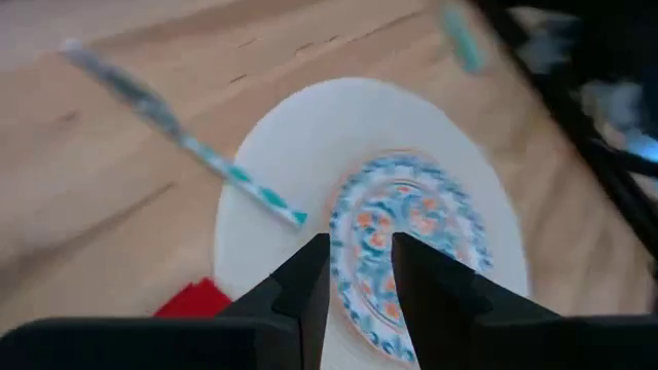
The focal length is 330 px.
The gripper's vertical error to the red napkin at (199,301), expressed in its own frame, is 4.0 inches down.
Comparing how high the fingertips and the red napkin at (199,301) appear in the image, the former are higher.
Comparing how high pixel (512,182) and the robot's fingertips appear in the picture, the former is higher.
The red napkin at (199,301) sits 6.9 inches from the gripper's fingertips.
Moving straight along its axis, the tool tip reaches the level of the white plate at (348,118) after 10.2 inches.
